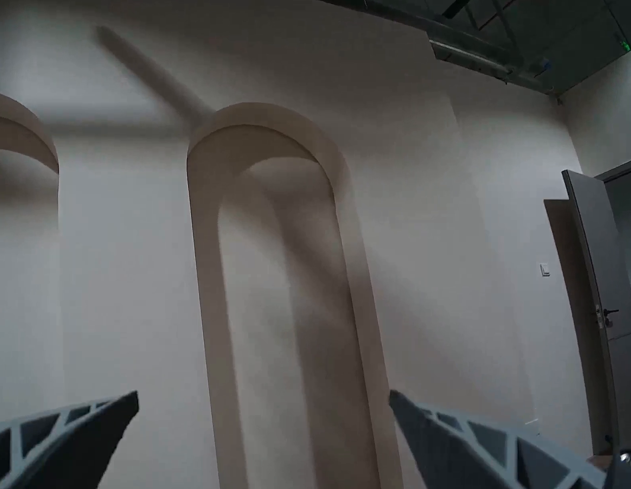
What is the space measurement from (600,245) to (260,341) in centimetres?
274.8

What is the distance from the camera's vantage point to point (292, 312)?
70.81 inches

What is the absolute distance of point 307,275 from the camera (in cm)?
190.1

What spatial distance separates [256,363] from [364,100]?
150.3 centimetres

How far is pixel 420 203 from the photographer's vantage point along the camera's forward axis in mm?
2131

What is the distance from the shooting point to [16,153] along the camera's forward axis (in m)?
1.453

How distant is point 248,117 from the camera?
6.355 ft

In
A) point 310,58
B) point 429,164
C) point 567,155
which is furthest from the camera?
point 567,155

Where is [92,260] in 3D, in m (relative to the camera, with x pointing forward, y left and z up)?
(1.298, 0.794, -0.043)

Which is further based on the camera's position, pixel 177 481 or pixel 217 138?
pixel 217 138

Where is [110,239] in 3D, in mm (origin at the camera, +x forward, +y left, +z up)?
(1349, 748, 30)

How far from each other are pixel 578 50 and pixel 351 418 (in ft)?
16.653

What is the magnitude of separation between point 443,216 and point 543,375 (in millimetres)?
1313

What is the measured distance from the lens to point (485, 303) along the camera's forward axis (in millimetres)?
2137

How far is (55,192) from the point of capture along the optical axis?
58.26 inches

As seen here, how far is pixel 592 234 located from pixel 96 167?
3278 millimetres

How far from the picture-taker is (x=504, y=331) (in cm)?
214.7

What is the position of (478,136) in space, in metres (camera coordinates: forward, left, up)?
(2.930, -1.187, 0.789)

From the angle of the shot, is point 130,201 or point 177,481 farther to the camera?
point 130,201

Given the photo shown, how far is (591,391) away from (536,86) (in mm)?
2684

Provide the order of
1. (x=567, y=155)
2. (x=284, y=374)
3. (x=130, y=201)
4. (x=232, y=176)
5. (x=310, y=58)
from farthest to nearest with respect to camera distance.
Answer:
(x=567, y=155) > (x=310, y=58) > (x=232, y=176) > (x=284, y=374) > (x=130, y=201)

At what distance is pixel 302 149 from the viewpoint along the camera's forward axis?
6.977 ft

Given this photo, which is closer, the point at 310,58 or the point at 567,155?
the point at 310,58
